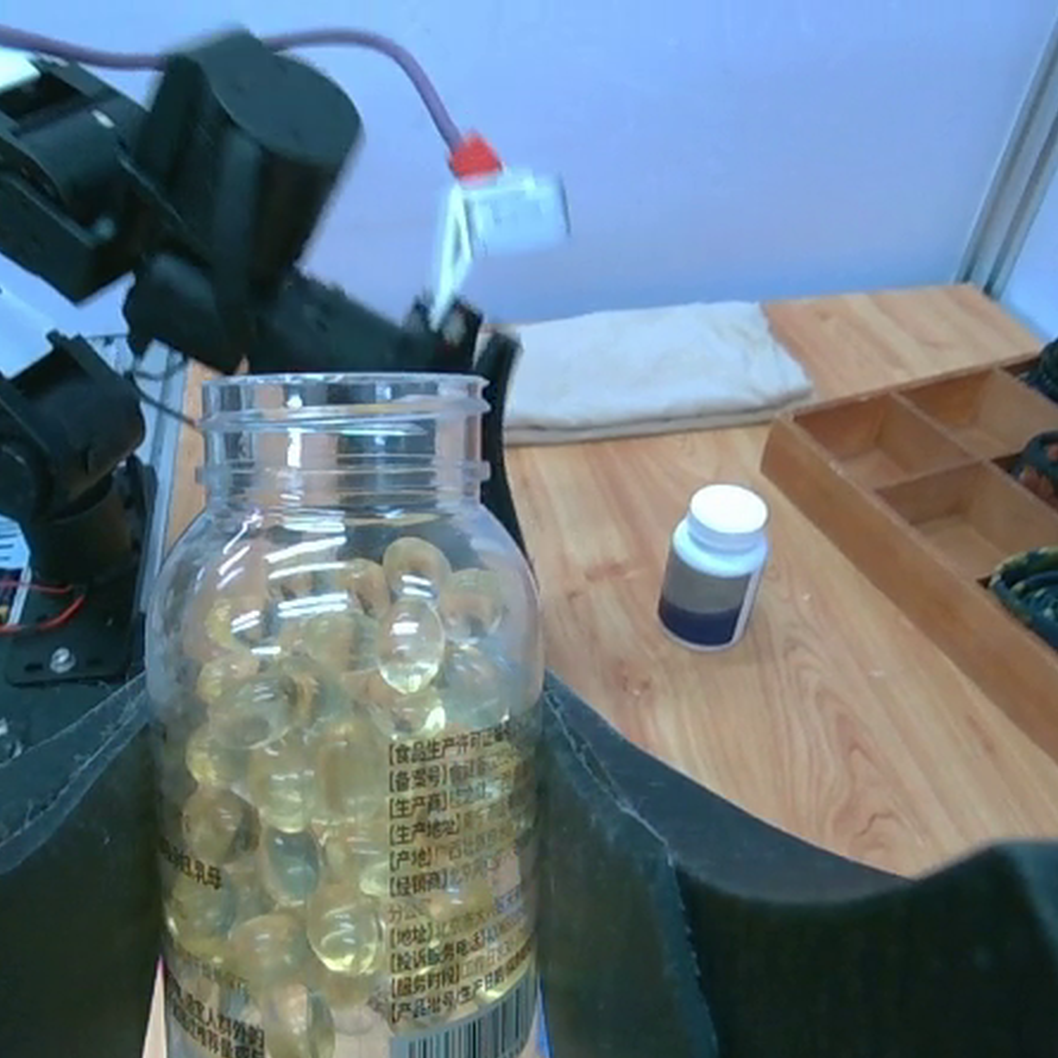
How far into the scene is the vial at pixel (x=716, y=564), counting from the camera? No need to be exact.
I'd estimate 48 cm.

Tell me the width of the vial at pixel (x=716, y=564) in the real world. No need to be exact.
Probably around 5 cm.

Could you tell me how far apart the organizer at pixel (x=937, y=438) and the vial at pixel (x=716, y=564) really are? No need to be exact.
approx 23 cm

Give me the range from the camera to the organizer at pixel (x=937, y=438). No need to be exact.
60 cm, roughly.

